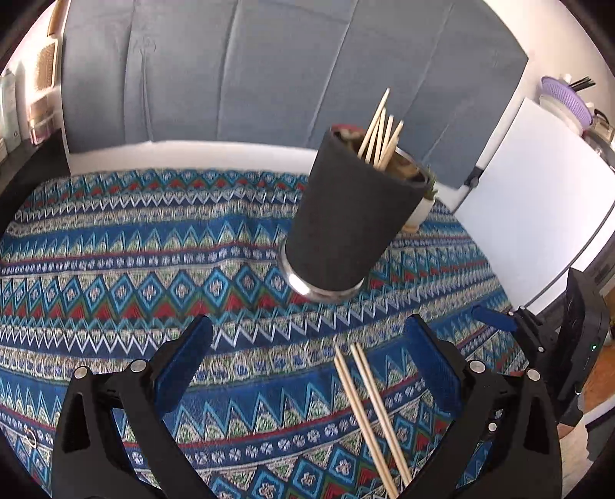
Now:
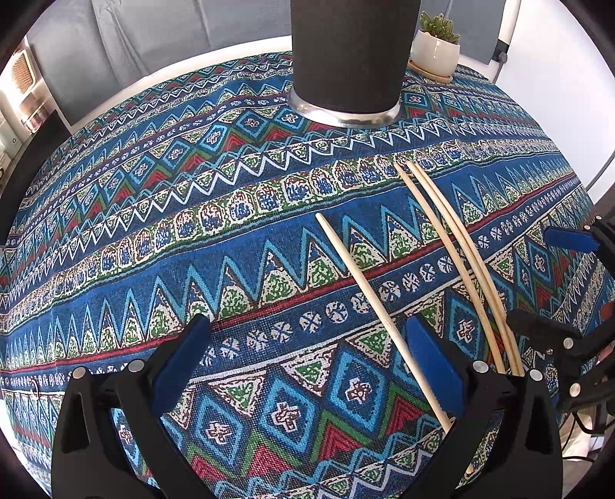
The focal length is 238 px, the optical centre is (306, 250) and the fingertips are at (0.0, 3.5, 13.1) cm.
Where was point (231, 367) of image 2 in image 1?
[235, 464]
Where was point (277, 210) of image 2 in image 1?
[266, 374]
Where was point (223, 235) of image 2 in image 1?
[229, 385]
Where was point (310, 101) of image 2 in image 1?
[296, 272]
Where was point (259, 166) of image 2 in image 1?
[253, 333]
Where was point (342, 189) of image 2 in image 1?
[309, 363]
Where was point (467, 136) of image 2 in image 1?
[411, 305]
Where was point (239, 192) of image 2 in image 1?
[239, 355]
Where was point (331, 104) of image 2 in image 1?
[311, 283]
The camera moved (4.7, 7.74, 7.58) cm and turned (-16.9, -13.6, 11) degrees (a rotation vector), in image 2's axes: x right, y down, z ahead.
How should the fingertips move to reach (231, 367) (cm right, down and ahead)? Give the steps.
Match in image 1: (235, 464)
Lens distortion: large, but it has little effect on this depth
Corrected for the turn = (235, 464) rotated by (16.9, 13.6, -11) degrees = (328, 361)
Shift in x = 328 − 231 = 97 px
Pixels from centre = 328 − 306 = 22 px
Depth = (focal length × move right − pixels from centre × move ahead) ÷ shift = (238 × 4.7 − 22 × 7.58) ÷ 97 = (1118.6 − 166.76) ÷ 97 = 951.84 ÷ 97 = 9.8 cm
Right of the camera ≈ -3.6 cm
Down from the camera ≈ 5.6 cm
From the fingertips = (right, down, depth) − fingertips = (-3.6, 5.6, 9.8) − (0.0, 3.5, 13.1) = (-3.6, 2.1, -3.3) cm
Between the fingers? maybe
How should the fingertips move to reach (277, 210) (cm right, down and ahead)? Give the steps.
Match in image 1: (266, 374)
Lens distortion: too large to triangulate
Estimated depth ≈ 14.4 cm
Right of the camera = (x − centre x) × depth ÷ focal length = (277 − 306) × 14.4 ÷ 238 = -1.8 cm
Down from the camera = (y − centre y) × depth ÷ focal length = (210 − 250) × 14.4 ÷ 238 = -2.4 cm
From the fingertips = (right, down, depth) − fingertips = (-1.8, -2.4, 14.4) − (0.0, 3.5, 13.1) = (-1.8, -5.9, 1.3) cm
Between the fingers? no
